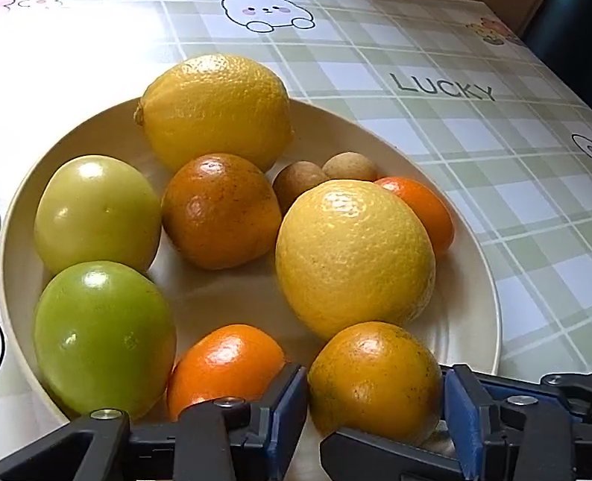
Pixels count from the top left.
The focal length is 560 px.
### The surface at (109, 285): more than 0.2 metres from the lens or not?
No

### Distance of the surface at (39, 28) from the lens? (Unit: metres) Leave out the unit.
0.30

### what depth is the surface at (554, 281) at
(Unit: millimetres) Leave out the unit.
273

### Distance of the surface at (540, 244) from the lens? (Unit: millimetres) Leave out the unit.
290

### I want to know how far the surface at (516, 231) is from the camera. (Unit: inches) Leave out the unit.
11

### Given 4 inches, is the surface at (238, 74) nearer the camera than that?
No

